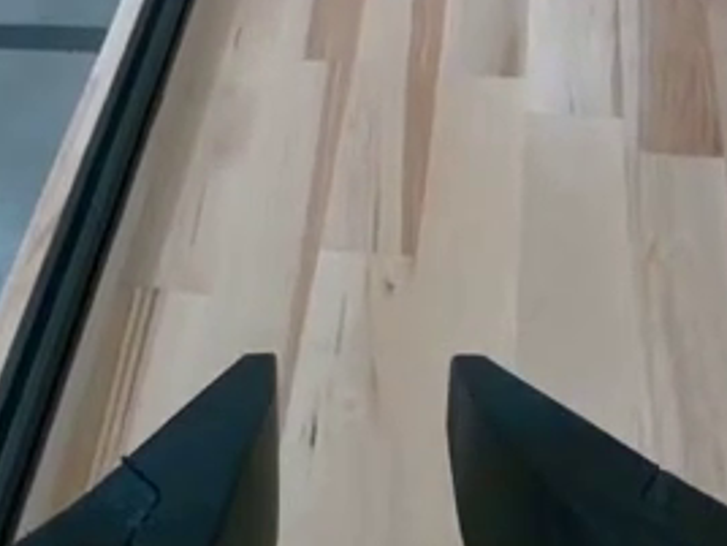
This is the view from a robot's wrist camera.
further back: pixel (660, 419) or pixel (164, 237) - Pixel (164, 237).
distance from camera to pixel (516, 245) - 15.5 in.
which nearer pixel (378, 460) or pixel (503, 446) - Pixel (503, 446).
distance camera to pixel (345, 490) - 13.2 in.
pixel (489, 167) depth estimate - 16.4 in.
true distance pixel (345, 490) to pixel (516, 245) - 5.2 in.
